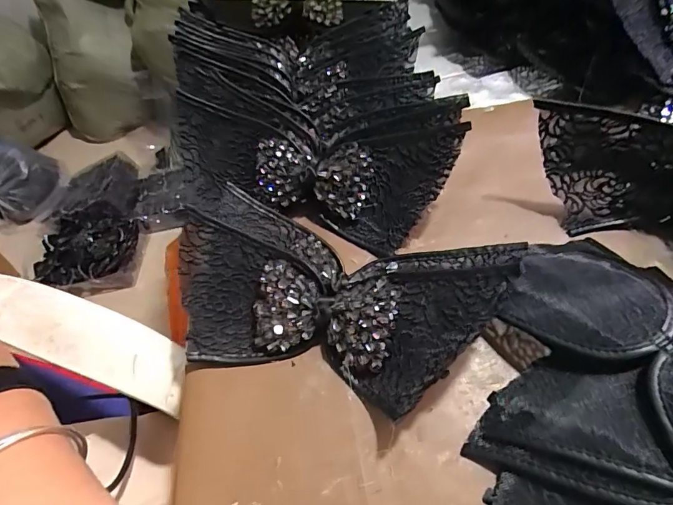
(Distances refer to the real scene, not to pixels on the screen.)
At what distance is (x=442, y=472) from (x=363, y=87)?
0.29 m

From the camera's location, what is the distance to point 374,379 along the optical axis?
24.7 cm

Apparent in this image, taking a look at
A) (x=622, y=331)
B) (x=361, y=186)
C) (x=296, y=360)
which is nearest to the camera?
(x=622, y=331)

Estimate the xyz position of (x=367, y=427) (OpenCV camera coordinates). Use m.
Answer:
(0.017, 0.099, 0.237)

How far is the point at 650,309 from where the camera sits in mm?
218

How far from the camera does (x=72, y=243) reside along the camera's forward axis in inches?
44.89

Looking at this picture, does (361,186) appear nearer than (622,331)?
No

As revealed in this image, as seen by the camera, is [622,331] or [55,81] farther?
[55,81]

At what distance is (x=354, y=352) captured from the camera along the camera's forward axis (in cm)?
24.8

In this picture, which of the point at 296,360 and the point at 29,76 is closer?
the point at 296,360

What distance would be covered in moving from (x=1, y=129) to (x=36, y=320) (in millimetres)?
1425

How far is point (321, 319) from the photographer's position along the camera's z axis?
258mm

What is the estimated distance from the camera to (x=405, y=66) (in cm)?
36.0

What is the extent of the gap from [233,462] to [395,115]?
0.845 ft

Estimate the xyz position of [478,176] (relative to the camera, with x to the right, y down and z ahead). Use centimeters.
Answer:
(11.3, -6.0, 33.4)

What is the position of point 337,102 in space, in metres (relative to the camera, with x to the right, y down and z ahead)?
(0.001, -0.126, 0.355)

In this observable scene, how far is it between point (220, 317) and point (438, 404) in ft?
0.47

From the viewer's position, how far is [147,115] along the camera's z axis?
143.2 cm

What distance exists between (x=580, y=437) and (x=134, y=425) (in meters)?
0.38

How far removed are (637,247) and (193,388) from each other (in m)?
0.31

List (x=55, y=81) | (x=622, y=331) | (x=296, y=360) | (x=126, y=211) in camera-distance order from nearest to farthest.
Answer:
(x=622, y=331) → (x=296, y=360) → (x=126, y=211) → (x=55, y=81)

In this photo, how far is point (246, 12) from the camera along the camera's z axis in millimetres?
414

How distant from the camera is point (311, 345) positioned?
0.865 ft
